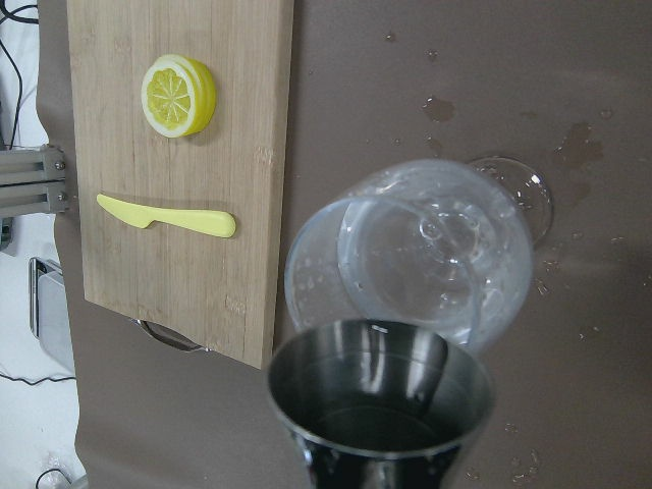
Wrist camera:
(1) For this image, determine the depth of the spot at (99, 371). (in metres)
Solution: 0.562
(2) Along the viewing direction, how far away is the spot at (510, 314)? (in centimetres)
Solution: 16.5
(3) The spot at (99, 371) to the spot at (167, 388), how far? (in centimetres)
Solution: 11.2
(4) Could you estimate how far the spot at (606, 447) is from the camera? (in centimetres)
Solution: 30.6
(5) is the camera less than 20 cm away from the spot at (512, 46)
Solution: No.
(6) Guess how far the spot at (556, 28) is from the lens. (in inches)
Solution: 10.6
